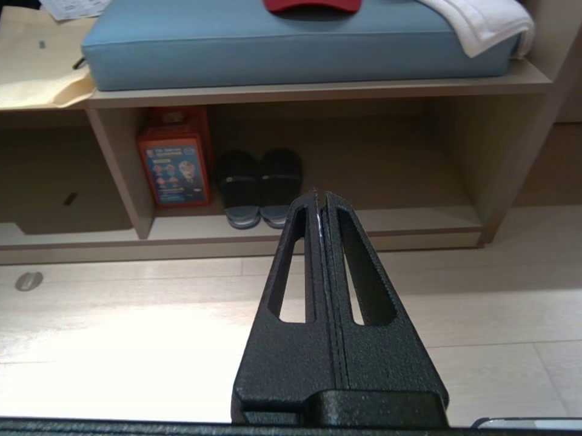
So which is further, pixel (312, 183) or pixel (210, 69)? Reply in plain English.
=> It's pixel (312, 183).
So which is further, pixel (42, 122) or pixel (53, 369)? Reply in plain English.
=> It's pixel (42, 122).
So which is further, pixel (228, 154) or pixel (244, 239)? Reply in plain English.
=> It's pixel (228, 154).
